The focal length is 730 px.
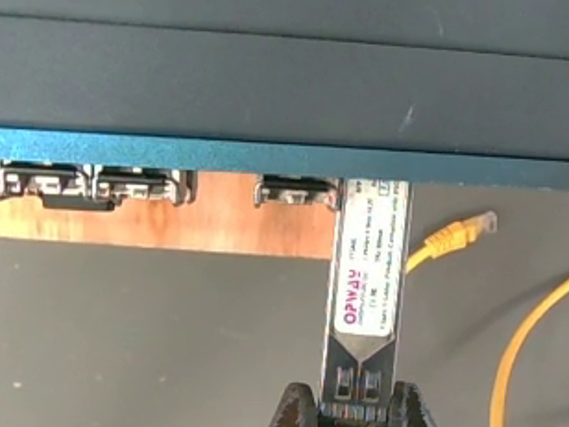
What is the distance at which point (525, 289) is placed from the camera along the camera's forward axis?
0.403m

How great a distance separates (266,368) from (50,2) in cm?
31.9

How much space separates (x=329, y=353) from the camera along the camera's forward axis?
12.8 cm

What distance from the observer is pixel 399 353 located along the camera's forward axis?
40.6 centimetres

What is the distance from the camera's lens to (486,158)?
114 mm

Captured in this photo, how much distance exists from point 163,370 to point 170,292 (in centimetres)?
4.4

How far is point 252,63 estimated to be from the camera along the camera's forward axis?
11.3 cm

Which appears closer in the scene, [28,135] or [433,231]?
[28,135]

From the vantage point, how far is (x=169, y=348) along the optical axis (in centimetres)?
41.2

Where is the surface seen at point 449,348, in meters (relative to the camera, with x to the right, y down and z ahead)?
(0.095, 0.077, 0.405)

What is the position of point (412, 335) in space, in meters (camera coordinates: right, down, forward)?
(0.074, 0.070, 0.406)

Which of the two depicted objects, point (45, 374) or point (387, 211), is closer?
point (387, 211)

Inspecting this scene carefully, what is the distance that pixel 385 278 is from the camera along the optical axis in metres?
0.127

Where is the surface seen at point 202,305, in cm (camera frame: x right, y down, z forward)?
(-4.5, 5.2, 41.2)

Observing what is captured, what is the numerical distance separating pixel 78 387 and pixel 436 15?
13.97 inches

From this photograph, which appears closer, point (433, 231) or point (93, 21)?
point (93, 21)

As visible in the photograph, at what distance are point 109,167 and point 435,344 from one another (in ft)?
1.035

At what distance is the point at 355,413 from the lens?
0.122 m

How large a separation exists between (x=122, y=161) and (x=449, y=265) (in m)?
0.316

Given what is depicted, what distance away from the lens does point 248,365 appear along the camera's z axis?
41.0 cm

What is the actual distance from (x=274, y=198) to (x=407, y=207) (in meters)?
0.023
